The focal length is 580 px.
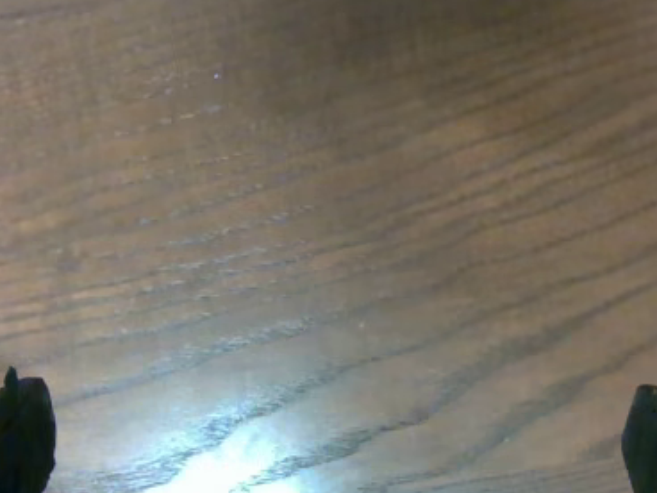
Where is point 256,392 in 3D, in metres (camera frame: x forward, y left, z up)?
(0.210, 0.026, -0.052)

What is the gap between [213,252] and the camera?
208 mm

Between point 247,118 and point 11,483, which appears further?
point 247,118

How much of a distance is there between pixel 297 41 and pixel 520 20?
77 millimetres

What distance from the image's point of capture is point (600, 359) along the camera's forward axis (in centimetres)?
20.0

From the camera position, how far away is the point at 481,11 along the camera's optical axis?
19.4cm

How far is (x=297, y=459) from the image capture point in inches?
8.31

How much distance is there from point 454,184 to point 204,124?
9.0cm

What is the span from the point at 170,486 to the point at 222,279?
7.9cm

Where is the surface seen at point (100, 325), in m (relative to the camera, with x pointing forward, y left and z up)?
(0.213, 0.083, -0.029)

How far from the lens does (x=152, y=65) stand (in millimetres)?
204

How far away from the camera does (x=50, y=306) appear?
0.702 ft

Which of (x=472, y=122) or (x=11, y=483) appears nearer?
(x=11, y=483)

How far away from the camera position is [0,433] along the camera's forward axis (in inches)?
3.28

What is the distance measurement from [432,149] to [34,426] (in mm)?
148

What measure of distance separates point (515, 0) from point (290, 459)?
179 millimetres

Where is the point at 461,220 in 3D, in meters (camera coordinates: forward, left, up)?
(0.200, -0.046, 0.009)

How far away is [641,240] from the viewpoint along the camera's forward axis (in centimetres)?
19.6

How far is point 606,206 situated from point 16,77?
0.214 metres

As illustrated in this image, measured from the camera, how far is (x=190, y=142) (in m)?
0.205
